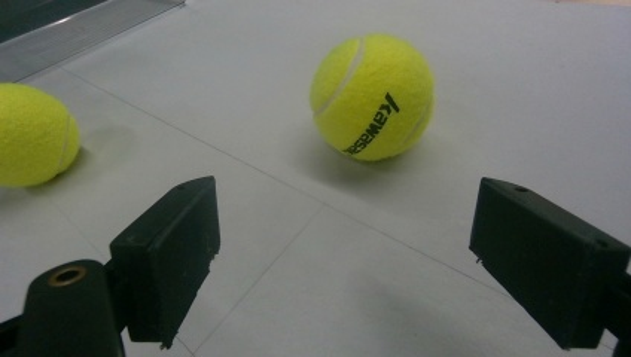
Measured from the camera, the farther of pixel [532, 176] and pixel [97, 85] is pixel [97, 85].
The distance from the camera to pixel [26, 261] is 7.1 in.
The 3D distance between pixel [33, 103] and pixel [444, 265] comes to 10.0 in.
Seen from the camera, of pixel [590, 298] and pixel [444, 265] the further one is pixel [444, 265].
